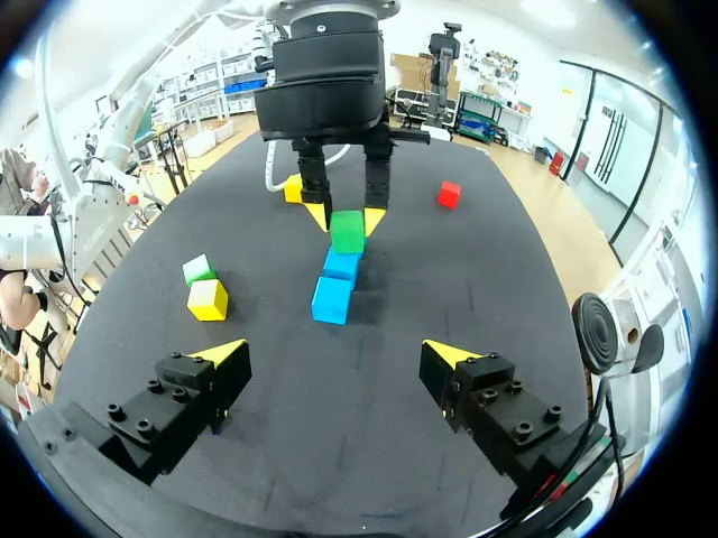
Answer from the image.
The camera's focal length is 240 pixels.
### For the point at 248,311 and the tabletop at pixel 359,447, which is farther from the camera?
The point at 248,311

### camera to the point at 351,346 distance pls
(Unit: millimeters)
About 200 millimeters

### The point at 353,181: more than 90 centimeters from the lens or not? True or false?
False

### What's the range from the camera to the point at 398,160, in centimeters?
About 45.2 centimeters

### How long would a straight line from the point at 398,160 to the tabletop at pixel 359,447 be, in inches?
About 18.9 inches

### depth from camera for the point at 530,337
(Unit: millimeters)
About 196 millimeters

